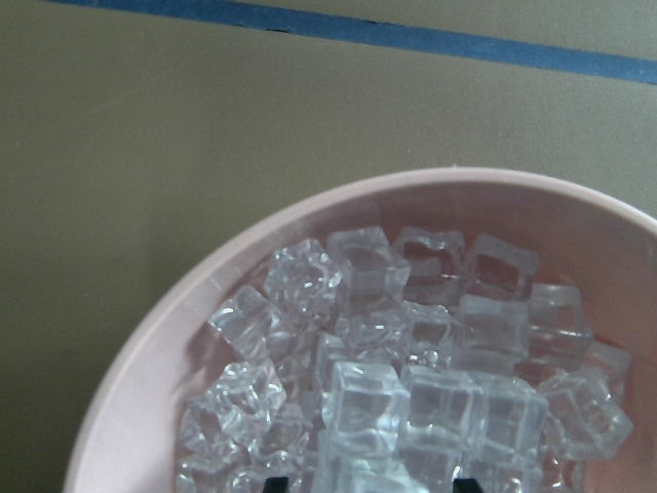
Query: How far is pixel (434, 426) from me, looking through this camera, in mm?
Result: 161 millimetres
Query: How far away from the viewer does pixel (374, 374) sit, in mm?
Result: 163 millimetres
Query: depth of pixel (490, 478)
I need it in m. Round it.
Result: 0.16 metres
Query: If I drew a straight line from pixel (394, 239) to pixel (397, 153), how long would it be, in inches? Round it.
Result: 2 inches
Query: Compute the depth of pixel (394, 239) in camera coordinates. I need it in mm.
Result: 171 millimetres
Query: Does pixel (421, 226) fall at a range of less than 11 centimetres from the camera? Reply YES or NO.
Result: NO
